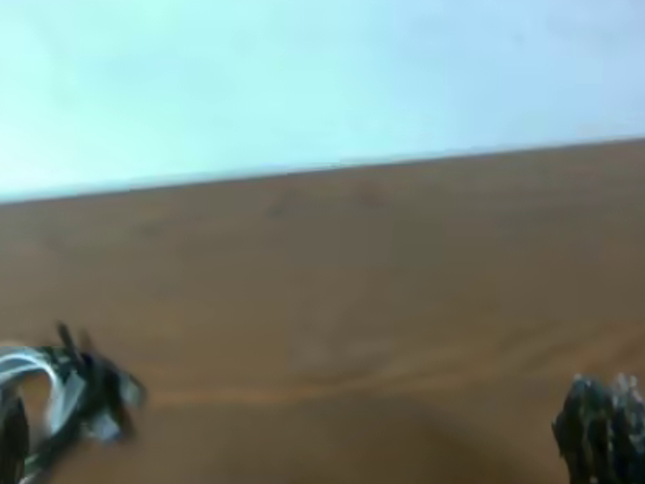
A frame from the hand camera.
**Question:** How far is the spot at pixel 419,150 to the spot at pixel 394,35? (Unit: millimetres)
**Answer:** around 138 mm

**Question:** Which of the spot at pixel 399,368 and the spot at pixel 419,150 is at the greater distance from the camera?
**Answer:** the spot at pixel 419,150

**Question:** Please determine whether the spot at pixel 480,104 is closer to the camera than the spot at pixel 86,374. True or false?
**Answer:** false

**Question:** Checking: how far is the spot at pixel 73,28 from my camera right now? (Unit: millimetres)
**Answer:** around 530 mm

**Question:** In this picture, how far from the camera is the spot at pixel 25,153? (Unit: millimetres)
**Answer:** around 594 mm

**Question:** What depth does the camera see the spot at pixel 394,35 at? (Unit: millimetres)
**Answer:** around 572 mm

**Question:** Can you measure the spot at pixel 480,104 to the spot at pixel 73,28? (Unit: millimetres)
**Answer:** around 450 mm

